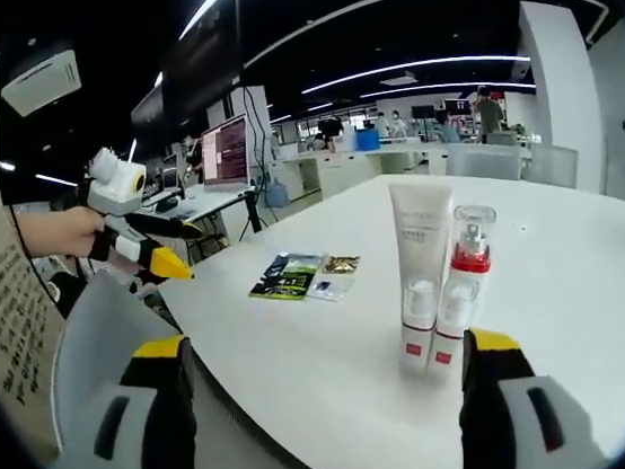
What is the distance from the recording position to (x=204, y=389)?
226 mm

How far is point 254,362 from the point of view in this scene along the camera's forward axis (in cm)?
26.6

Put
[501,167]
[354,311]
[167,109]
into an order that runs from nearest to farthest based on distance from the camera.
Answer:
[354,311] → [167,109] → [501,167]

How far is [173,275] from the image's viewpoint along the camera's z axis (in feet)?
0.691

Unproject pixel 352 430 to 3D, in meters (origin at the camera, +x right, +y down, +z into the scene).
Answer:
(0.034, 0.183, 0.162)

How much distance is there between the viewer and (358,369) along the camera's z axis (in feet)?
0.758

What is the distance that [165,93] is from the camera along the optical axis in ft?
2.399

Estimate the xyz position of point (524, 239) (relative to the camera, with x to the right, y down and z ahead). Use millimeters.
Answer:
(453, 13, 358)

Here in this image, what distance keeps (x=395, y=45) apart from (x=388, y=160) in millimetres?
2290

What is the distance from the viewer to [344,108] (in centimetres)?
487.7

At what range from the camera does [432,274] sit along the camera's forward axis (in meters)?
0.199

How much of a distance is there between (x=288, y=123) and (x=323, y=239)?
514.1cm

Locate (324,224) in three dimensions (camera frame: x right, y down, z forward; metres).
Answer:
(0.034, -0.027, 0.676)

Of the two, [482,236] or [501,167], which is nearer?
[482,236]

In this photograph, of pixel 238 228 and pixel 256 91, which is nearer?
pixel 238 228

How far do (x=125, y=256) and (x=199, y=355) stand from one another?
17.7cm

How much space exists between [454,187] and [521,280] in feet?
1.997

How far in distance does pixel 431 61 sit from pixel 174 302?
5.040 m

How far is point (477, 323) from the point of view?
0.771 ft

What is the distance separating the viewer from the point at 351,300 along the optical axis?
0.349 meters

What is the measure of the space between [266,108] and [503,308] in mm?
4922

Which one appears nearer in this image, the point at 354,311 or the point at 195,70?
the point at 354,311

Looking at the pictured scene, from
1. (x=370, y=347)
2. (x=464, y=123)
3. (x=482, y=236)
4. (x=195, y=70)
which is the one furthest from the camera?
(x=464, y=123)
